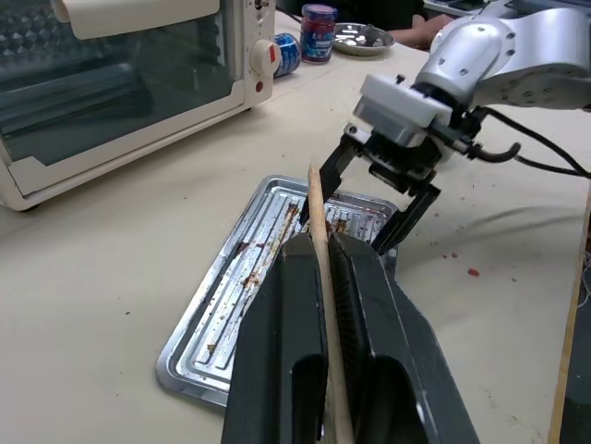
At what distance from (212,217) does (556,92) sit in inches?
11.16

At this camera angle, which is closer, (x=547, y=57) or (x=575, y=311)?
(x=547, y=57)

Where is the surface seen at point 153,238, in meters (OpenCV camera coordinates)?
(-0.119, 0.012, 0.308)

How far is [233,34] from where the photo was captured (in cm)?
37.1

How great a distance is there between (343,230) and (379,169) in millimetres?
71

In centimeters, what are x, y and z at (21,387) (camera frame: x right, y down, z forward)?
(-16.0, 9.6, 21.1)

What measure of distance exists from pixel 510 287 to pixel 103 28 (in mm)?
371

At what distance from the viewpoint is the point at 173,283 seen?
273mm

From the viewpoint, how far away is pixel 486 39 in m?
0.243

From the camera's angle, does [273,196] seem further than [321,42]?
No

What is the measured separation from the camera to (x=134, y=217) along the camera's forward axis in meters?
0.326

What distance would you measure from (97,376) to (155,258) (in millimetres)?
98

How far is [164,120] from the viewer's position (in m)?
0.355

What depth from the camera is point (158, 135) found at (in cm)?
35.5

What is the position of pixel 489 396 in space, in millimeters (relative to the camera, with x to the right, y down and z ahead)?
(128, 113, 236)

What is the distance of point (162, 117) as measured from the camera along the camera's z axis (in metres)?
0.353

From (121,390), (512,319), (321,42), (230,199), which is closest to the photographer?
(121,390)

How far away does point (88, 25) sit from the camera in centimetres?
23.9

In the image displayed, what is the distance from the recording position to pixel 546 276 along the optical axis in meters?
0.321

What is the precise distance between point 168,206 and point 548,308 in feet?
1.117

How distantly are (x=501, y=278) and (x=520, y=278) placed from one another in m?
0.018

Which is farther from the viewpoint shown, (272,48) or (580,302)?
(272,48)

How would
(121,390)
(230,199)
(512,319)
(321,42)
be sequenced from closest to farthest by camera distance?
(121,390)
(512,319)
(230,199)
(321,42)
